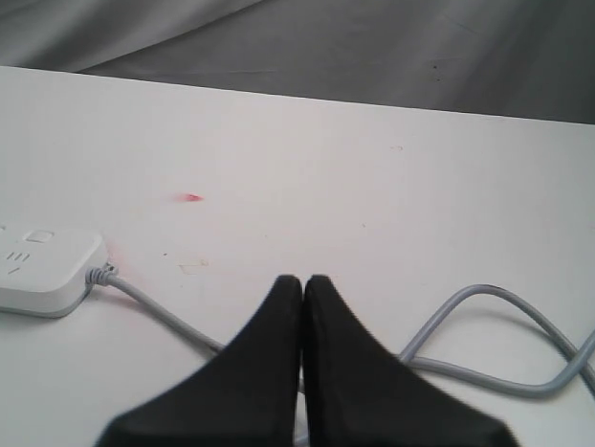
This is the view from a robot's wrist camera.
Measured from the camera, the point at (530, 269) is 407 millimeters away.
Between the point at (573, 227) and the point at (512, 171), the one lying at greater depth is the point at (512, 171).
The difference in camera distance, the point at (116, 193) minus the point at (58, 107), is -160 millimeters.
